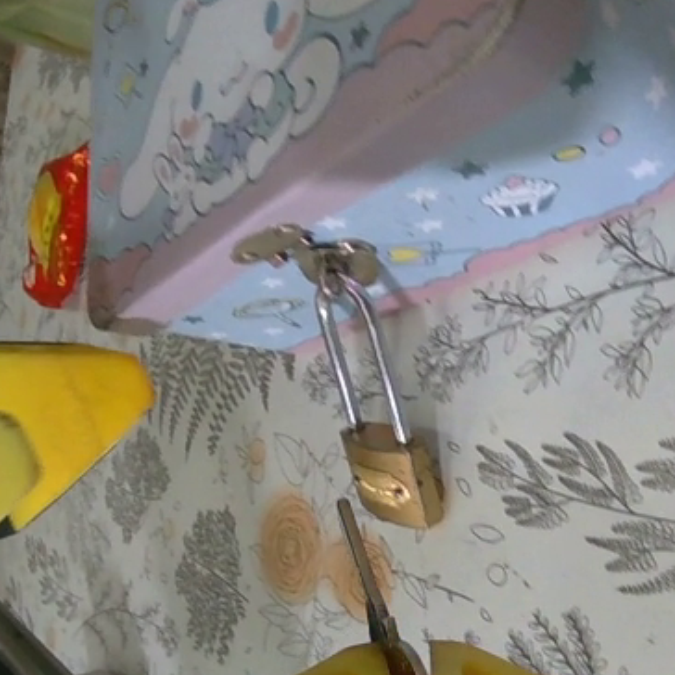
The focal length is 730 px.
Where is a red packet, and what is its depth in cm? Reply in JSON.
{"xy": [60, 195], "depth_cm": 44.6}
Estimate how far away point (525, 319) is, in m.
0.195
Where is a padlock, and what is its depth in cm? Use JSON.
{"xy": [397, 483], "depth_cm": 20.0}
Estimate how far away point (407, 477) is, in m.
0.197
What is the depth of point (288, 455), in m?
0.269
